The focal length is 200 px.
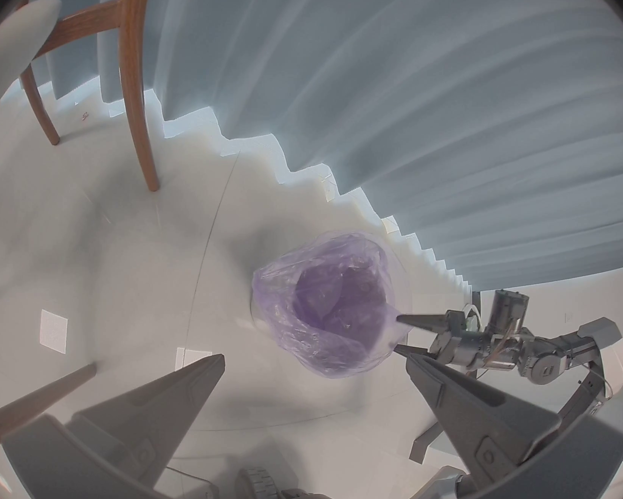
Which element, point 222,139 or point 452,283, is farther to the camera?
point 452,283

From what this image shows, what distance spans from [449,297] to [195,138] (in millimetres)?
1667

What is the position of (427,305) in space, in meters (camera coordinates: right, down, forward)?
(0.669, 0.317, 0.996)

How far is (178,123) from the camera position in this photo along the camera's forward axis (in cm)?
43.8

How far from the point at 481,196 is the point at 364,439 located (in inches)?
40.48

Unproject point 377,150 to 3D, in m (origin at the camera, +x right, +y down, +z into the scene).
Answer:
(0.200, -0.302, 0.546)

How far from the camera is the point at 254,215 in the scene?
0.52 metres

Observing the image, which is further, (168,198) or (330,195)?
(330,195)

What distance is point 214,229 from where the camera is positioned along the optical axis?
0.45 metres

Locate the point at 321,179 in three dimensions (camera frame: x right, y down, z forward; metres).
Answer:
(0.036, -0.253, 0.692)

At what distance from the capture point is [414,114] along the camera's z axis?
1.389 feet

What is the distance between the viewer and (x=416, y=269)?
98.6 cm

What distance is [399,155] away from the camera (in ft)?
1.67

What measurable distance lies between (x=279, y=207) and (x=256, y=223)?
0.299 ft

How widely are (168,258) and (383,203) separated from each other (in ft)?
2.44

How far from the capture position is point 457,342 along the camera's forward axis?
211 millimetres

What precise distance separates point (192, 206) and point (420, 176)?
69.8cm

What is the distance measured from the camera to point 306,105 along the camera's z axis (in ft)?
1.47

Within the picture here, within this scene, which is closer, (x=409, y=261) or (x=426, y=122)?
(x=426, y=122)

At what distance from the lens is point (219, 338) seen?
15.68 inches

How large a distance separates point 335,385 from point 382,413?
35.2 cm

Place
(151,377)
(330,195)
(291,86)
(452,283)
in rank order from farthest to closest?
(452,283) > (330,195) > (291,86) > (151,377)

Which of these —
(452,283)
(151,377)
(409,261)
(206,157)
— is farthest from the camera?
(452,283)
